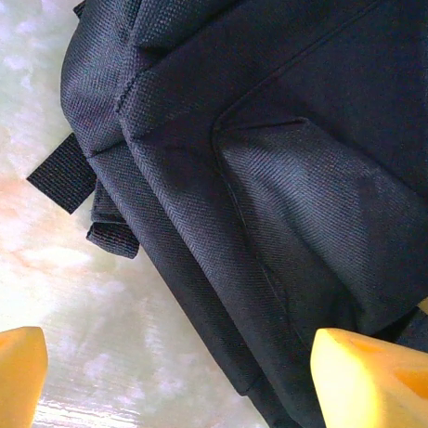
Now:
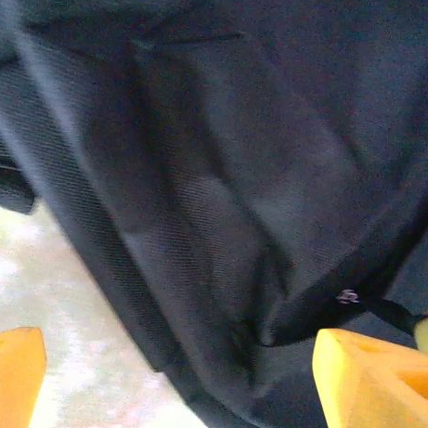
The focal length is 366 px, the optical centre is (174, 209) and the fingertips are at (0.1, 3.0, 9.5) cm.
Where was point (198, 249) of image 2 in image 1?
[274, 285]
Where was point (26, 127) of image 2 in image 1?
[131, 194]
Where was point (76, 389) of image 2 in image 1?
[168, 396]
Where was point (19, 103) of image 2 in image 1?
[126, 176]
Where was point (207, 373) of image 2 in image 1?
[289, 401]
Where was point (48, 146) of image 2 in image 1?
[147, 208]
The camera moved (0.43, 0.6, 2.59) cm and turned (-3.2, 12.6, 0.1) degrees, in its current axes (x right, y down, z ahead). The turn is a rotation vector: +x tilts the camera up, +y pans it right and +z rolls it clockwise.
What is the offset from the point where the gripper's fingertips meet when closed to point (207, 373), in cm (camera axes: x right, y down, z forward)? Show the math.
Same point in image 1: (289, 401)
Lens distortion: small
Without the rotation = (289, 401) rotated by (3.2, -12.6, -0.1) degrees = (203, 368)
Shift in y = 368 - 373 = -5 px, too small to triangulate
Estimated depth ~ 17.3 cm
Right of the camera = (x - centre x) * depth / focal length = (207 - 174) * 17.3 / 366 = 1.6 cm
Down from the camera = (y - centre y) * depth / focal length = (373 - 209) * 17.3 / 366 = 7.8 cm
From the fingertips = (right, down, depth) - fingertips = (1.6, 7.8, 17.3) - (0.1, 3.0, 9.5) = (1.5, 4.8, 7.8) cm
Would the fingertips close on that exact spot? no
